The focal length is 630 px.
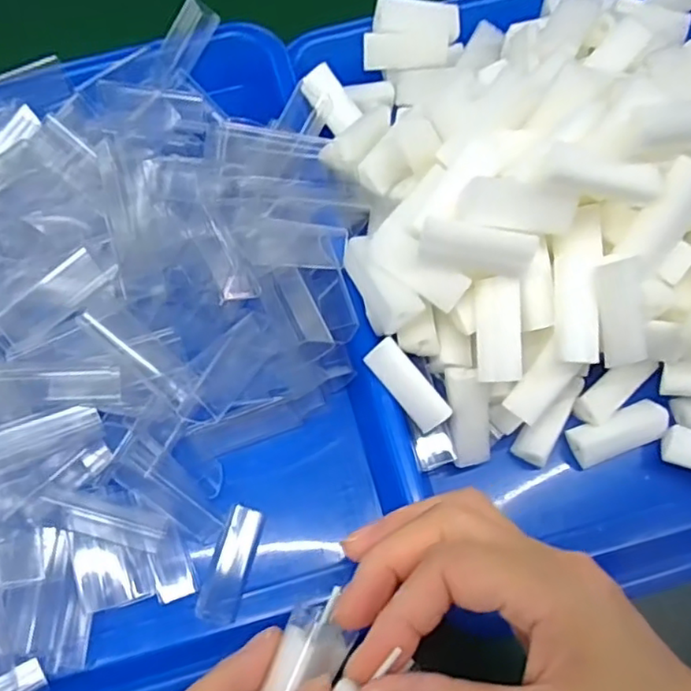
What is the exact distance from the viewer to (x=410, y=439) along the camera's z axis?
0.951 ft

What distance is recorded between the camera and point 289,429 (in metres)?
0.32

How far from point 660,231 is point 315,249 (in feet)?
0.49

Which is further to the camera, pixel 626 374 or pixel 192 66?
pixel 192 66

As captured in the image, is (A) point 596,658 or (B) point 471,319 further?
(B) point 471,319

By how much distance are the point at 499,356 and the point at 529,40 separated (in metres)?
0.17

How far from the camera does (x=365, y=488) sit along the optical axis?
0.30m

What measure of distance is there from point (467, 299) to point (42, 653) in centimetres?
24.8

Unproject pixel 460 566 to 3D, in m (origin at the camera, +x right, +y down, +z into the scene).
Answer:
(0.037, 0.072, 0.195)

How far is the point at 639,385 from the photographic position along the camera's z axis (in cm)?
31.1

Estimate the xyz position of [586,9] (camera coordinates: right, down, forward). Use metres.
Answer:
(0.120, -0.164, 0.343)

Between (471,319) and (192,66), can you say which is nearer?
(471,319)

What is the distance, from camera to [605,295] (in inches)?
10.67

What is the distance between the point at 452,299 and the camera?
0.917 ft

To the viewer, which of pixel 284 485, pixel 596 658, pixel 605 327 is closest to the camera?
pixel 596 658

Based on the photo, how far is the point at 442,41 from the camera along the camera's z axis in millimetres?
367

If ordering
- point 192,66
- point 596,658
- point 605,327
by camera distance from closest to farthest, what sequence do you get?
1. point 596,658
2. point 605,327
3. point 192,66

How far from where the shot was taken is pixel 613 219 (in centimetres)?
29.6

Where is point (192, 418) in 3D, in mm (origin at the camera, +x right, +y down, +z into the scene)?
(-74, 37, 302)

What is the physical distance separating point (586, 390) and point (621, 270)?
6.8 centimetres

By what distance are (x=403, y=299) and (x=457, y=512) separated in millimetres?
99

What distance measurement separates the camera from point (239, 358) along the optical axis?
31.5cm

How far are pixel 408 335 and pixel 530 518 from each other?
0.355 feet
